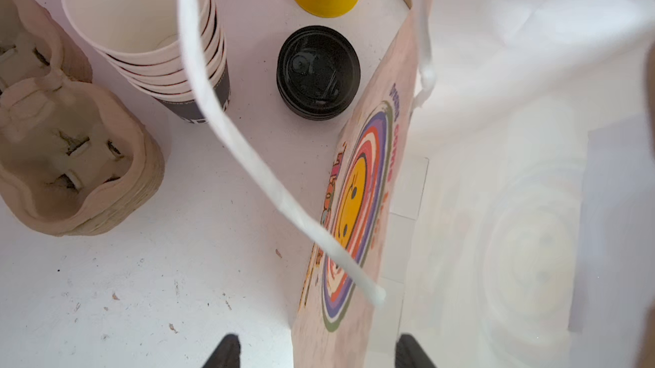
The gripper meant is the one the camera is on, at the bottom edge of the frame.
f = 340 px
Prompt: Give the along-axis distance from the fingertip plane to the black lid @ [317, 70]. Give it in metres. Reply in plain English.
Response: Along where the gripper points, the separation between its tips and the black lid @ [317, 70] is 0.310 m.

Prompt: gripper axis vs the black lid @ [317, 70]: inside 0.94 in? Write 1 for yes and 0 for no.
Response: 1

